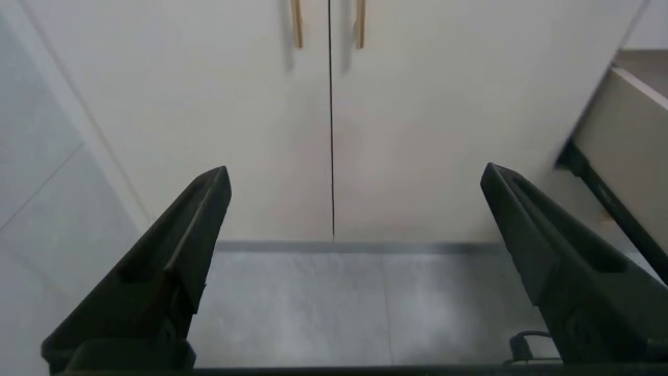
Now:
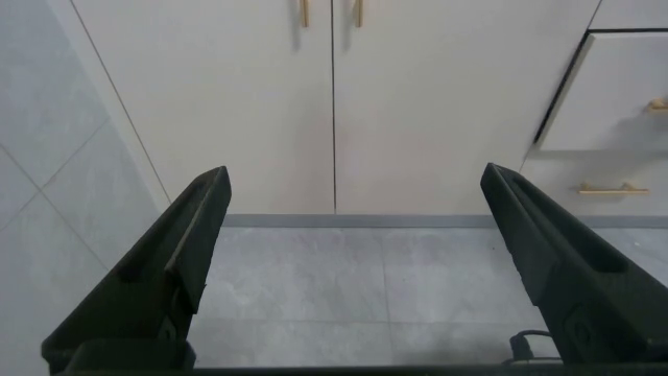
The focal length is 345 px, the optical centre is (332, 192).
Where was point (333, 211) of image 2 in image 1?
[331, 238]
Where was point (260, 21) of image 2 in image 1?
[248, 40]
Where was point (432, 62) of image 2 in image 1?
[442, 84]
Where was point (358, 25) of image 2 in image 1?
[360, 46]
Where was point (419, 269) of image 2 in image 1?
[423, 300]
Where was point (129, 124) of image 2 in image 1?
[107, 150]
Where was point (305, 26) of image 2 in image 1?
[299, 47]
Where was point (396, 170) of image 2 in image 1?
[400, 197]
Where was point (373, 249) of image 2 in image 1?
[374, 276]
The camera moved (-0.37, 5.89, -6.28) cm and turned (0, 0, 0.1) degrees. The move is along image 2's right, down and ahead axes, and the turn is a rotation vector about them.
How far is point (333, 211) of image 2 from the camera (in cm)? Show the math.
Same point in image 1: (331, 238)
Lens distortion: small
Corrected for the turn = (331, 238) rotated by (0, 0, -0.1) degrees = (331, 238)
Disparity in y = 238 − 211 = 27 px
Pixels from centre = 238 − 192 = 46 px
Depth = (focal length × move down − pixels from centre × move ahead) / disparity = (345 × 5.89 − 46 × (-6.28)) / 27 = (2032.05 − (-288.88)) / 27 = 2320.93 / 27 = 86.0 cm
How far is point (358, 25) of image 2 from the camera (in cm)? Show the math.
Same point in image 1: (360, 46)
Lens distortion: small
Corrected for the turn = (360, 46) rotated by (0, 0, -0.1) degrees = (360, 46)
Disparity in y = 46 − 25 = 21 px
Pixels from centre = 46 − 192 = -146 px
Depth = (focal length × move down − pixels from centre × move ahead) / disparity = (345 × 5.89 − (-146) × (-6.28)) / 21 = (2032.05 − 916.88) / 21 = 1115.17 / 21 = 53.1 cm
